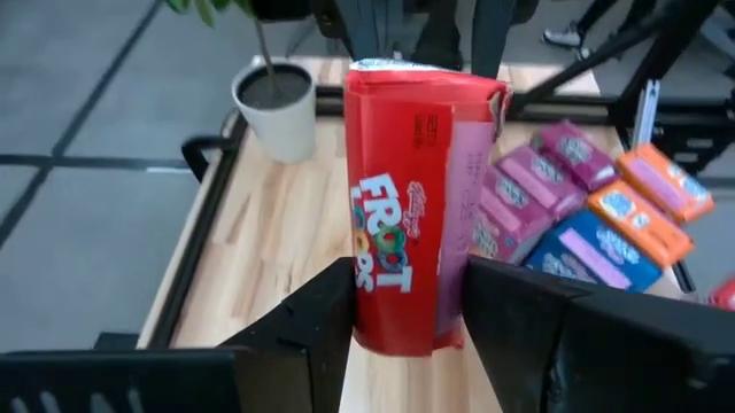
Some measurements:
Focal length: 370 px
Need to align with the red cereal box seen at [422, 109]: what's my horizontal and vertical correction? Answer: 0.0 cm to the right, 4.9 cm up.
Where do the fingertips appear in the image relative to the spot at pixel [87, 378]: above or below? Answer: Above.
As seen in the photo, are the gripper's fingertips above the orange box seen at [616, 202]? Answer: No.
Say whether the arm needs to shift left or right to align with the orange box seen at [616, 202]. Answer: Right.
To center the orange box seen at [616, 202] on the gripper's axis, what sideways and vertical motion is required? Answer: 18.1 cm to the right, 3.7 cm down.
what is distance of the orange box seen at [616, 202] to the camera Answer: About 28.8 cm.
